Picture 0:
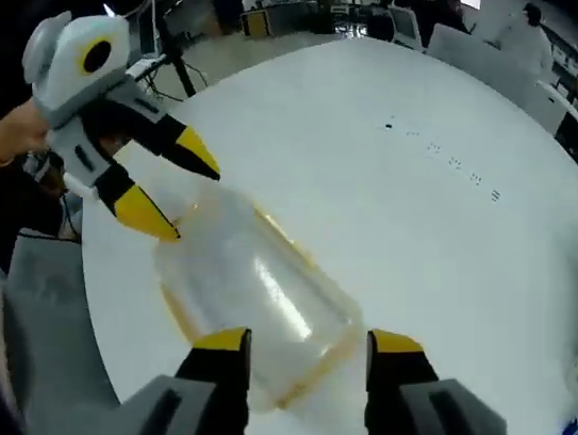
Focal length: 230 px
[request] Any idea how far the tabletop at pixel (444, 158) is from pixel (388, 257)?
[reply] 204 mm
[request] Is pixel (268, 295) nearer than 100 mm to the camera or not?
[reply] no
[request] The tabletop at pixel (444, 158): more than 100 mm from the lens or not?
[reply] yes
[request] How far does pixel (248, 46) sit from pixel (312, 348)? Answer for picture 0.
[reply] 4468 mm
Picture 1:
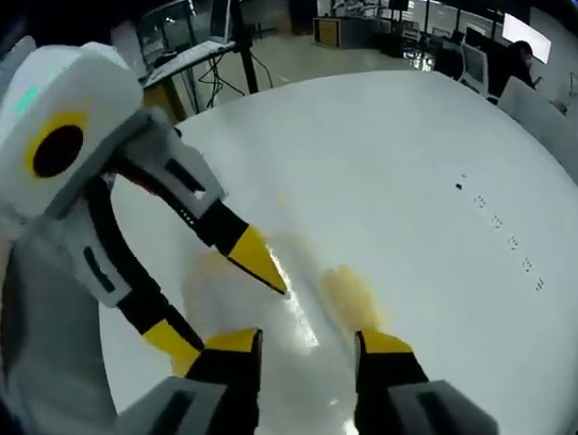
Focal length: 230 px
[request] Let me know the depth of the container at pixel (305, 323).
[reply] 201 mm
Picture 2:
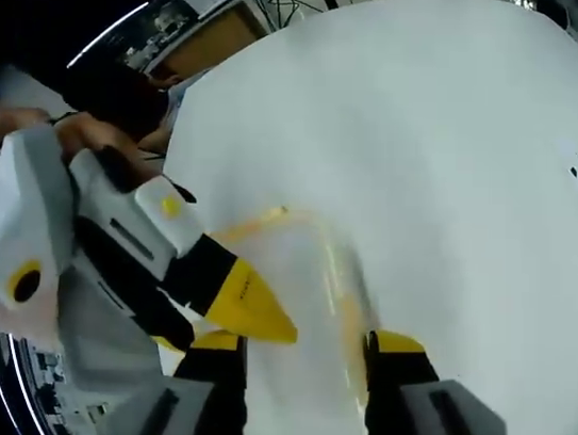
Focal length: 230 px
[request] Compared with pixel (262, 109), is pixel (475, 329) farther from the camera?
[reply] no
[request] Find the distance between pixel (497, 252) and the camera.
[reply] 120 mm
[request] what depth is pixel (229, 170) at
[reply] 279 mm
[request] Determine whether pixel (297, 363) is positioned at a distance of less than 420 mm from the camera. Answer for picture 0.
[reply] yes
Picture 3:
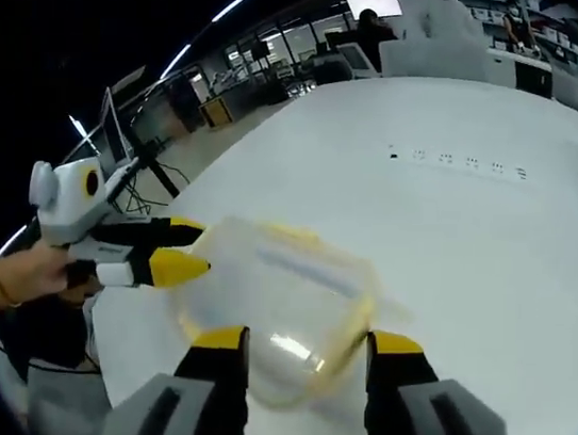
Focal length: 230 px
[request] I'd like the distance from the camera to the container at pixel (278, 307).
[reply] 182 mm
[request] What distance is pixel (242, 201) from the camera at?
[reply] 387 mm
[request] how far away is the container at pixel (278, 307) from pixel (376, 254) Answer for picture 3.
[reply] 110 mm
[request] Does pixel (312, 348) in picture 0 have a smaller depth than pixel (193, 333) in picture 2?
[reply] no
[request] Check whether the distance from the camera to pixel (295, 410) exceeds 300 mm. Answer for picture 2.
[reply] no
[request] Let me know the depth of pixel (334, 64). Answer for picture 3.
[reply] 3280 mm
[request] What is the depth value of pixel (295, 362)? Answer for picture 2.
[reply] 172 mm
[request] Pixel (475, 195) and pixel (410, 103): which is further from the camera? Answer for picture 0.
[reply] pixel (410, 103)
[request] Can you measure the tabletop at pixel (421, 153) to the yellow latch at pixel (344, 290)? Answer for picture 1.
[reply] 278 mm
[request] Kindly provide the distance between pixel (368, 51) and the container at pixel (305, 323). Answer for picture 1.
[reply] 4800 mm
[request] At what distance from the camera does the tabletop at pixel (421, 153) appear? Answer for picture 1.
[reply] 327 mm
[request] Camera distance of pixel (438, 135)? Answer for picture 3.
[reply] 316 mm
